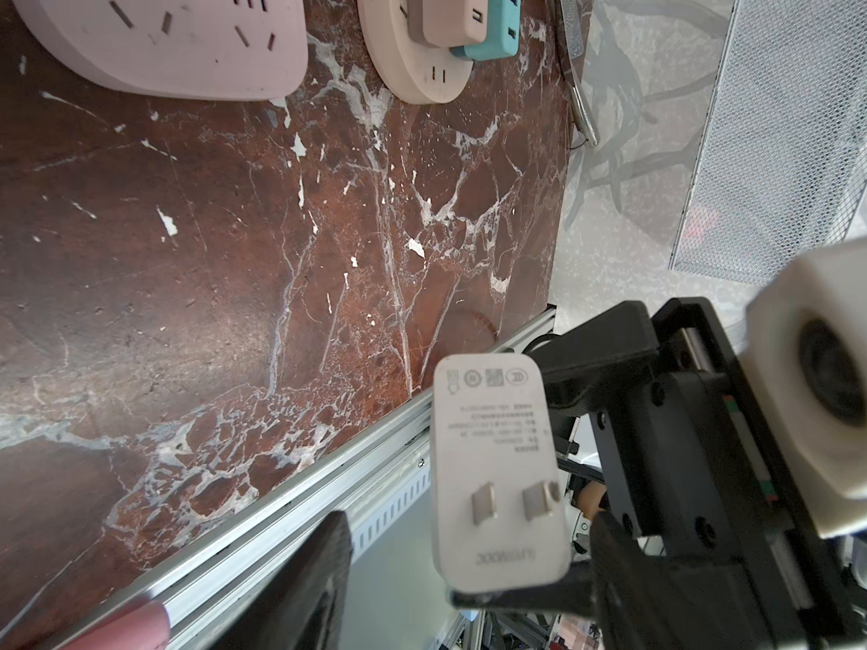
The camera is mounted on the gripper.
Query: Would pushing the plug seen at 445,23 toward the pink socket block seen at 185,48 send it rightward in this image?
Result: No.
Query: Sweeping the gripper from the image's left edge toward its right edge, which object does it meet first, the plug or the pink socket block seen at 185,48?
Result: The pink socket block.
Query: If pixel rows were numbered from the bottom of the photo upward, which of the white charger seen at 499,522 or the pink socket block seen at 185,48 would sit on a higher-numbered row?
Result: The pink socket block.
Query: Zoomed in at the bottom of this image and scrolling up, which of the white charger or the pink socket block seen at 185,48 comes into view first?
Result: The white charger.
